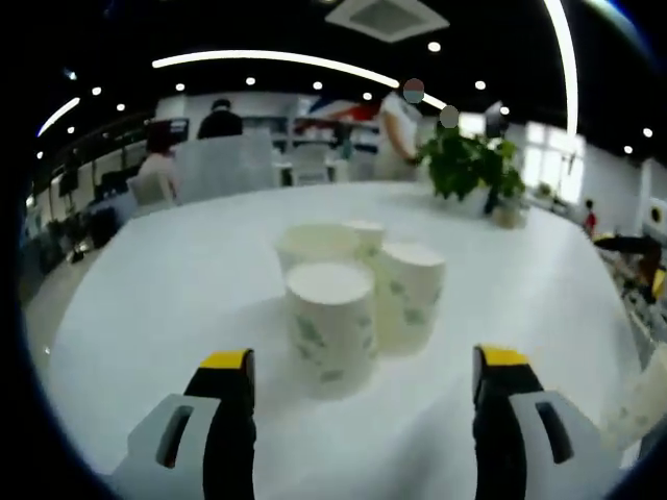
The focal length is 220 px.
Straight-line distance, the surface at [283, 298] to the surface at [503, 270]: 35.6 cm.
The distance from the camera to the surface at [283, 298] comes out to 23.8 cm.
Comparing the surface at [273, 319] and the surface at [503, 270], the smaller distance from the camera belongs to the surface at [273, 319].
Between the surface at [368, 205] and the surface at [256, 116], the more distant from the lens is the surface at [256, 116].
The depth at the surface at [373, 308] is 13.2 cm.
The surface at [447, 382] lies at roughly 14.7 cm from the camera.
